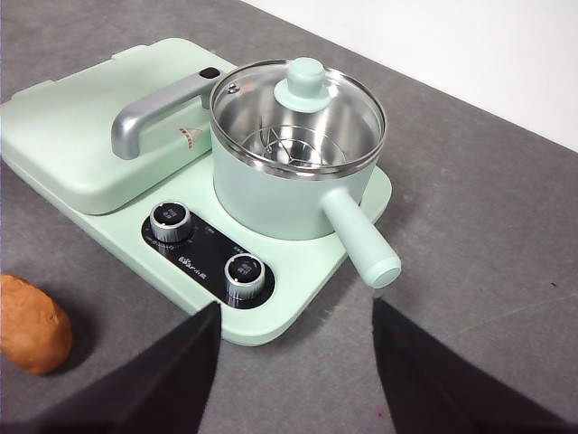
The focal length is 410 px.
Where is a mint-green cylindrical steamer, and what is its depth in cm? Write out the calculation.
Location: (298, 128)
Edges: (214, 185), (373, 169)
Size in the image = sqrt((373 - 214)**2 + (185 - 169)**2) = 160 px
True size ~ 14.7 cm
Depth = focal length * true size / size in the image = 410 * 14.7 / 160 = 37.7 cm
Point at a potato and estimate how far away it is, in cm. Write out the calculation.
Location: (37, 332)
Edges: (36, 287), (36, 373)
Size in the image = 373 - 287 = 86 px
True size ~ 6.5 cm
Depth = focal length * true size / size in the image = 410 * 6.5 / 86 = 31.0 cm
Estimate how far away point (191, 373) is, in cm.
9.5
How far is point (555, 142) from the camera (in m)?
0.638
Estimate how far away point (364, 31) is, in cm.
71.1
